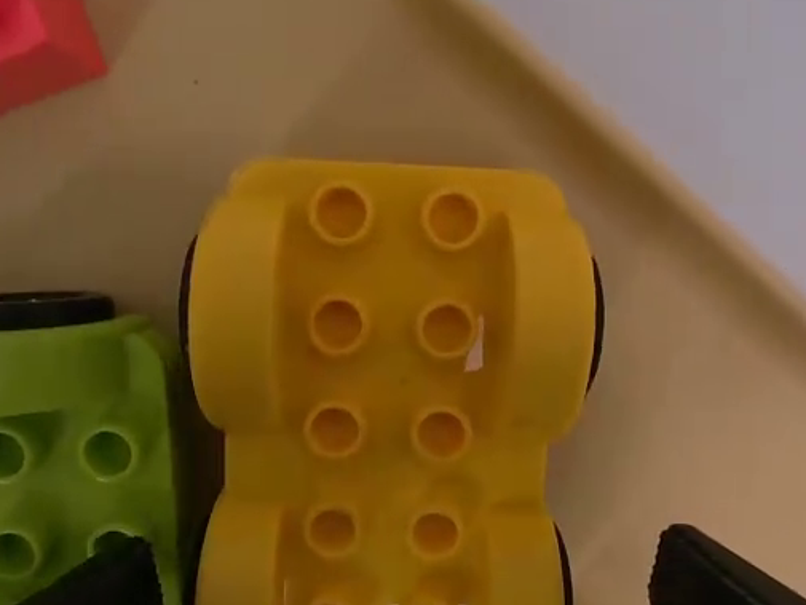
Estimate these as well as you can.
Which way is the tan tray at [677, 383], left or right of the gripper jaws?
right
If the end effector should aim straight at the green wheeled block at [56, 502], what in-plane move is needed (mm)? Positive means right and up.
(-54, 9)
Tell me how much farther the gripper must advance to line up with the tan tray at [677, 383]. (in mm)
36
